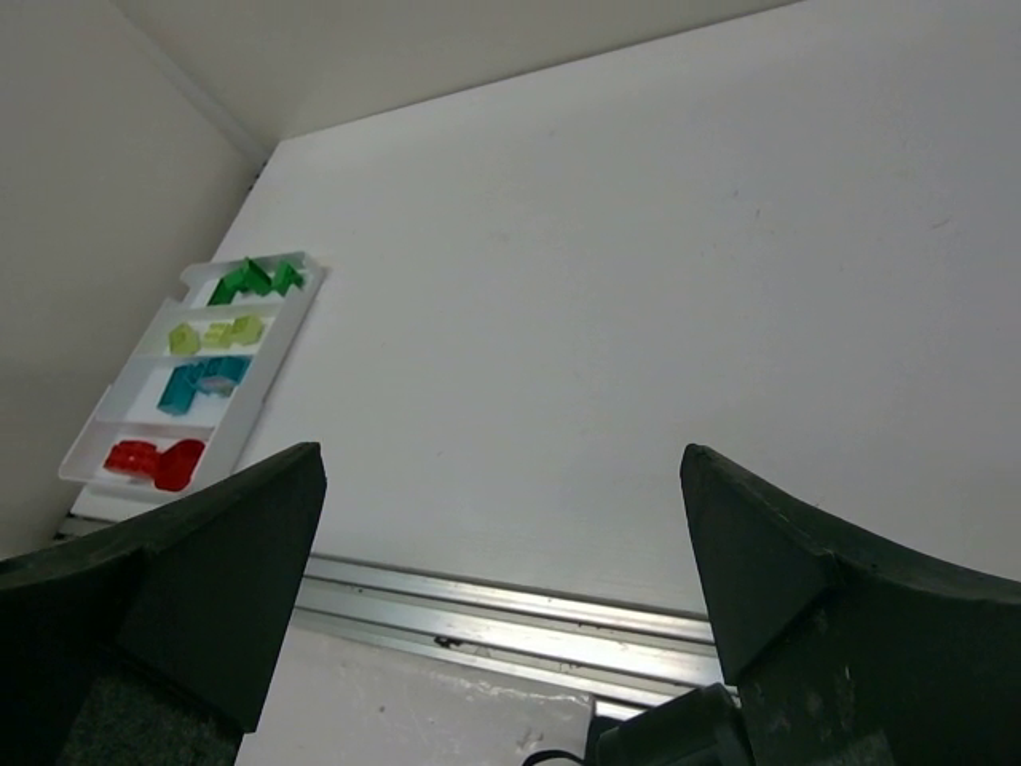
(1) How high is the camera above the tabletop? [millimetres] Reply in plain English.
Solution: The lens's height over the tabletop is 464mm.
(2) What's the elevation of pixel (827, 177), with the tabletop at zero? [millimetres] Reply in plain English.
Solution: Pixel (827, 177) is 0mm above the tabletop.
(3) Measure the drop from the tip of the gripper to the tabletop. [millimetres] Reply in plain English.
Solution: The fingertips are 343mm off the tabletop.
